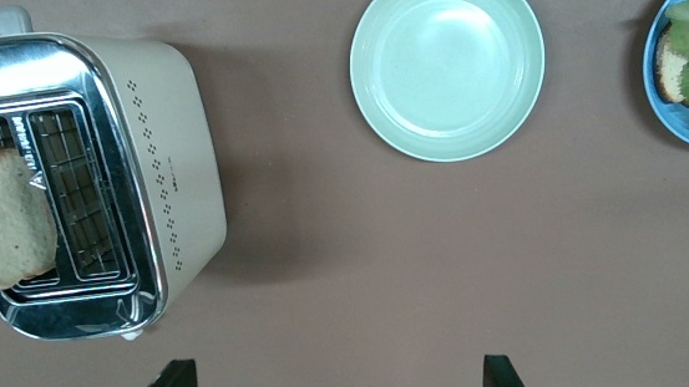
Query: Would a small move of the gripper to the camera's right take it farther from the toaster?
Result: yes
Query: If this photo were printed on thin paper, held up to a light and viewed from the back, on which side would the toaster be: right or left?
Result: right
